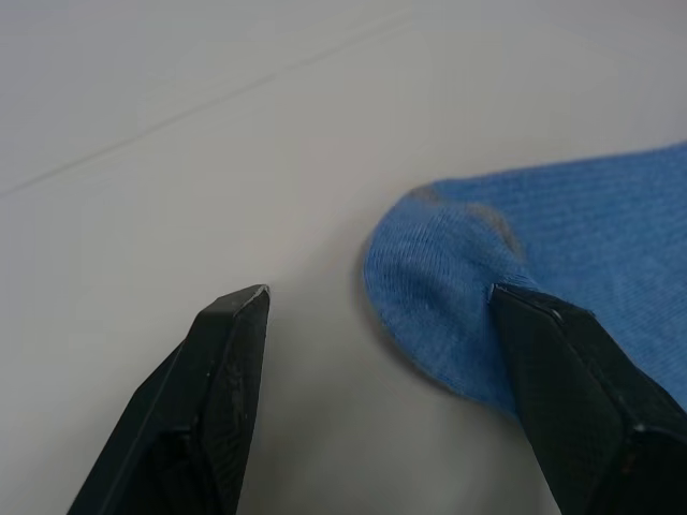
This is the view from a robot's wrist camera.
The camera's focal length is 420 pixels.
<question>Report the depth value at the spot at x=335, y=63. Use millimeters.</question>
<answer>about 181 mm</answer>
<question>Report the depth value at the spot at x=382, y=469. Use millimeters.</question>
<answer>about 90 mm</answer>
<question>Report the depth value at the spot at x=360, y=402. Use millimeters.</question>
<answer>about 98 mm</answer>
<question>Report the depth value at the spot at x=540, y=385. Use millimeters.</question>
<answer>about 73 mm</answer>
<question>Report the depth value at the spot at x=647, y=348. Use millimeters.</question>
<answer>about 104 mm</answer>
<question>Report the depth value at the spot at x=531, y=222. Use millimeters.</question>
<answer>about 112 mm</answer>
